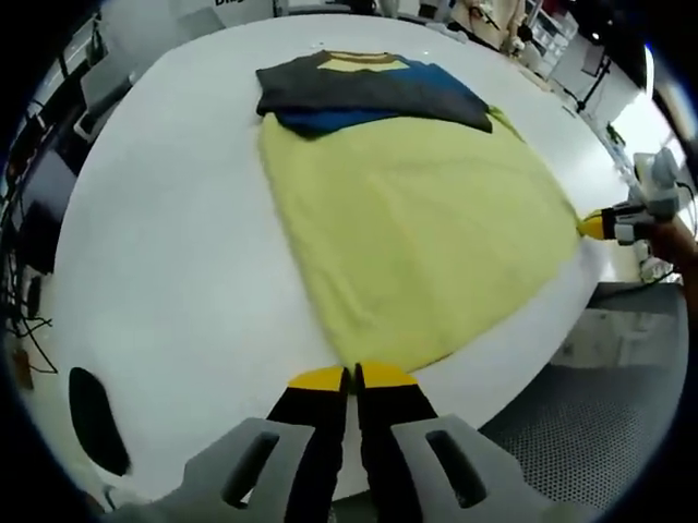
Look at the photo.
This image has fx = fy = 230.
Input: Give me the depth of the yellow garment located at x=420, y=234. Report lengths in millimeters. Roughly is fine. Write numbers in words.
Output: one hundred fifty-nine millimetres
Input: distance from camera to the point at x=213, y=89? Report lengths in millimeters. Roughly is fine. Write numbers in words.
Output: two hundred twelve millimetres
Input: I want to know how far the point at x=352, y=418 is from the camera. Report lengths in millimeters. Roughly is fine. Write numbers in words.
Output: one hundred twelve millimetres
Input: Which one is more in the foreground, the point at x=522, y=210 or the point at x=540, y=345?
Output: the point at x=540, y=345
